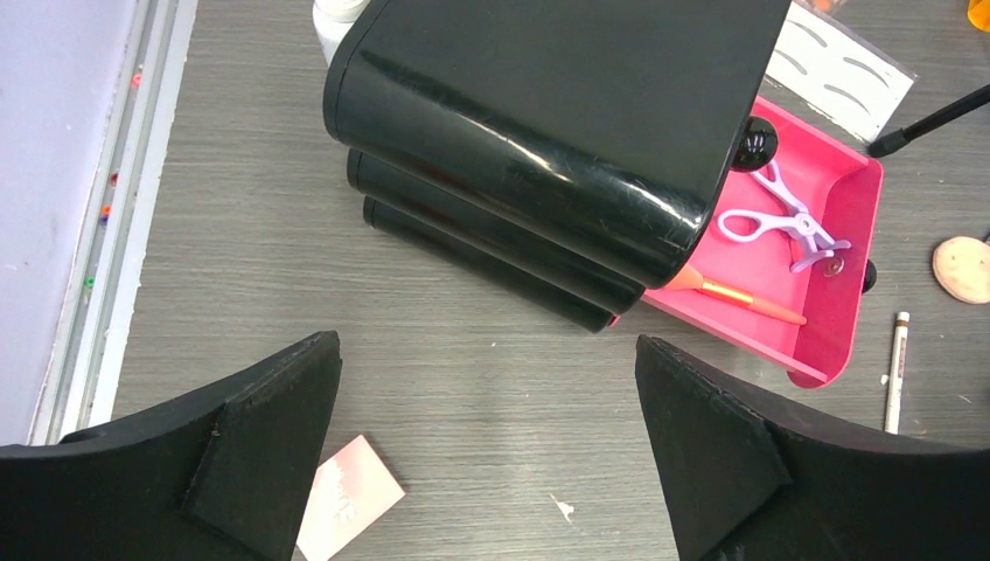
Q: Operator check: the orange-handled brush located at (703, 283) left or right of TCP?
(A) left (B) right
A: B
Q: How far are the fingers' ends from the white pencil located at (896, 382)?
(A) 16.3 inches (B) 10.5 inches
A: A
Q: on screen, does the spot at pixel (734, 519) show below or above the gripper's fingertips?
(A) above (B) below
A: B
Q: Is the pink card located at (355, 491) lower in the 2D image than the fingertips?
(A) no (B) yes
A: B
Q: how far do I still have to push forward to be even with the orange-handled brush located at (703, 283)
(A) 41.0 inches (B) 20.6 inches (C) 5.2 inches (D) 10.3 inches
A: C
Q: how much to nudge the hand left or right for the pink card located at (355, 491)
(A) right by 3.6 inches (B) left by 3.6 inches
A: B
